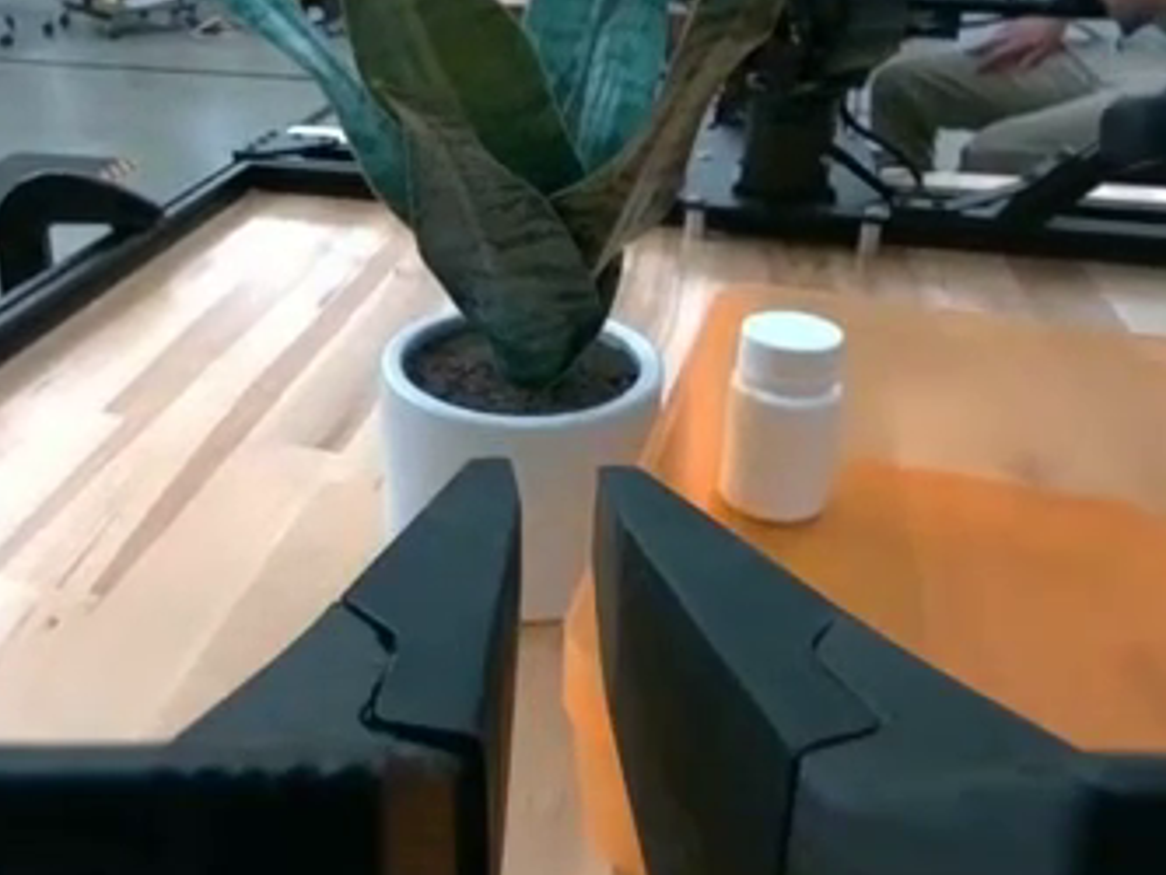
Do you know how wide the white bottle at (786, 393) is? Approx. 0.039 metres.
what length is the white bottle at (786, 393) Approx. 0.078 metres.
